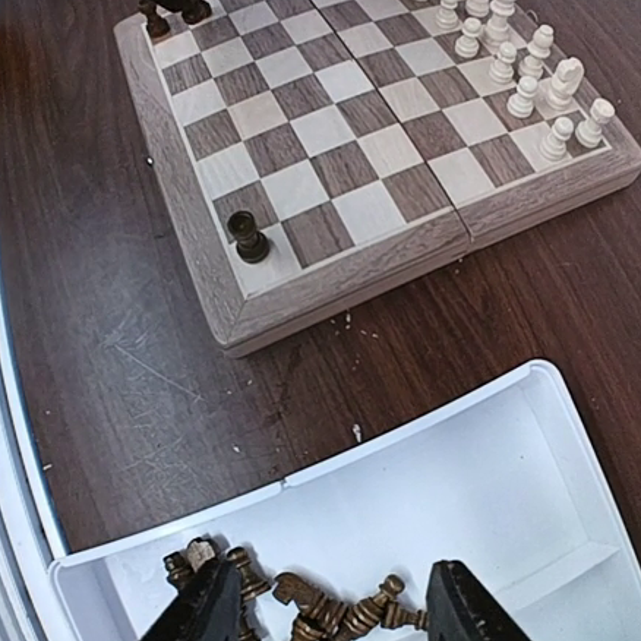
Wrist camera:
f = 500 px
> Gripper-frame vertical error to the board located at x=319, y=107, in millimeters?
93 millimeters up.
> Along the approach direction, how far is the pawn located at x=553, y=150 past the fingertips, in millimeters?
211 millimeters.
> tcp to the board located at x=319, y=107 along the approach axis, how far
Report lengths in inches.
9.7 inches.
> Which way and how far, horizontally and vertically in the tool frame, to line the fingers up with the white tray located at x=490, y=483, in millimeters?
83 millimeters right, then 84 millimeters down.
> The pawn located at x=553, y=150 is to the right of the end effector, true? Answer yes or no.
Yes.
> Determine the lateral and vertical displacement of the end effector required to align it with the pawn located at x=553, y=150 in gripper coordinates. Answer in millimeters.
130 millimeters right, then 76 millimeters up.
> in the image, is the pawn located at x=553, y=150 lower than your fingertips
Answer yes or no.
No.
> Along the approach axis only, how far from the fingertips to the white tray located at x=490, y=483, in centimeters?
12.2 centimeters.
